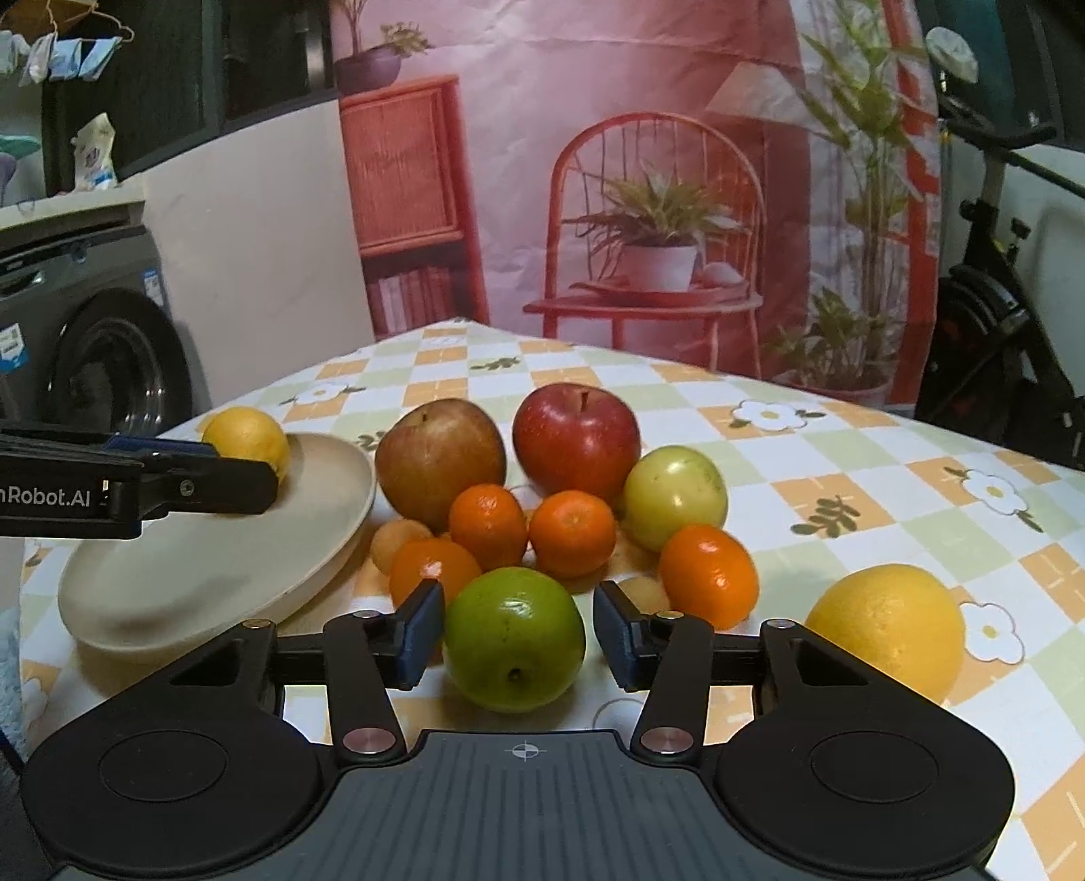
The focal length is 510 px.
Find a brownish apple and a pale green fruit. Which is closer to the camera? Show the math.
Brownish apple: pixel (439, 461), depth ≈ 23.5 cm
Pale green fruit: pixel (675, 497), depth ≈ 21.1 cm
Depths: 21.1 < 23.5
Answer: pale green fruit
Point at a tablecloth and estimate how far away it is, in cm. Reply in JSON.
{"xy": [848, 461], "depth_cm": 28.7}
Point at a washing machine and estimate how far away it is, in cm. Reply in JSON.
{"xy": [102, 353], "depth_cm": 93.0}
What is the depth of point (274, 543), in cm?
25.9
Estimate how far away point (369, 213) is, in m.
0.80
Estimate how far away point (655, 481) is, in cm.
21.8
